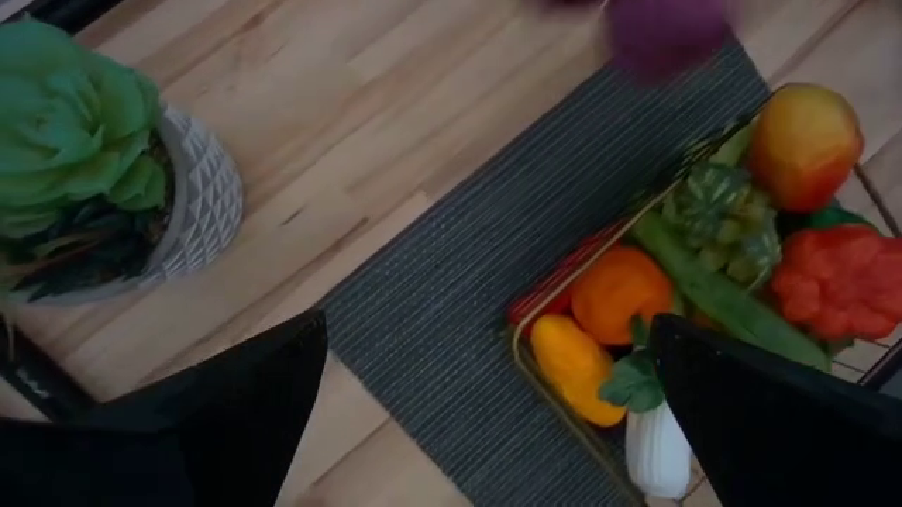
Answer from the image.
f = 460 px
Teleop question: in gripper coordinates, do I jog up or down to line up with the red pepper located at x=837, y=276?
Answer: Go down.
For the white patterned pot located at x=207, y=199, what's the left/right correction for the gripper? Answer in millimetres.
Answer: Should be 159 millimetres to the left.
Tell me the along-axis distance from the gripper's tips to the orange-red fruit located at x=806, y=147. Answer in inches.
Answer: 7.2 inches ahead.
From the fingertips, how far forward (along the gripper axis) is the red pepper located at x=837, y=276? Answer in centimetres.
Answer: I'd say 16.7 centimetres.
